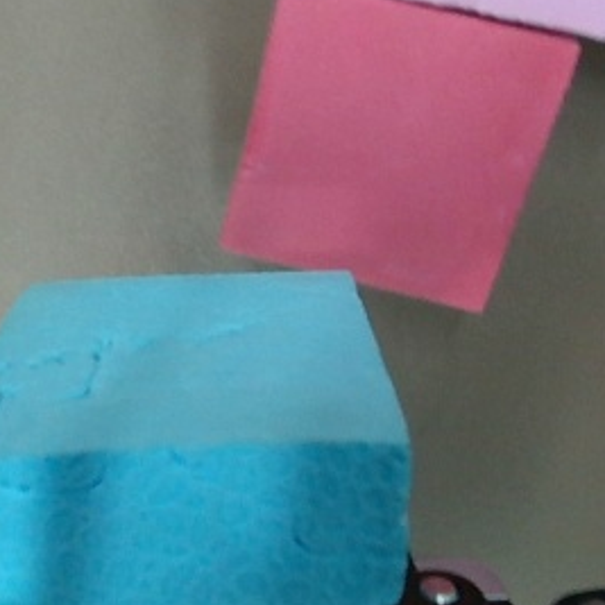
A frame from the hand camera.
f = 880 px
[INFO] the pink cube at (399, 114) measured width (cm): 5.7
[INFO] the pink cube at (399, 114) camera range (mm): 174
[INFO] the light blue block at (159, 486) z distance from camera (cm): 10.2
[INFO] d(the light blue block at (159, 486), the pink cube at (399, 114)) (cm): 9.6
